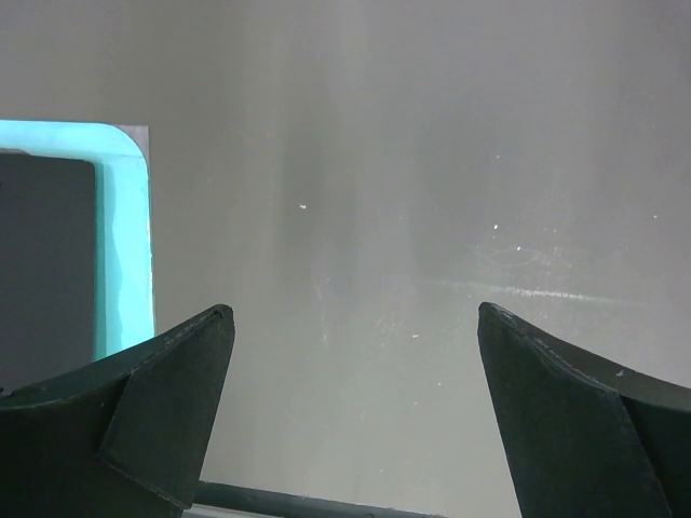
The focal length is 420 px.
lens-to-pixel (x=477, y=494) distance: 31.6cm
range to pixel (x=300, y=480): 33.0cm
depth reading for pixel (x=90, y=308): 30.9cm
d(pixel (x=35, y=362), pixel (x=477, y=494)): 35.2cm
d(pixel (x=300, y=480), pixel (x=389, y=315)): 15.4cm
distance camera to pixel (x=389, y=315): 29.8cm
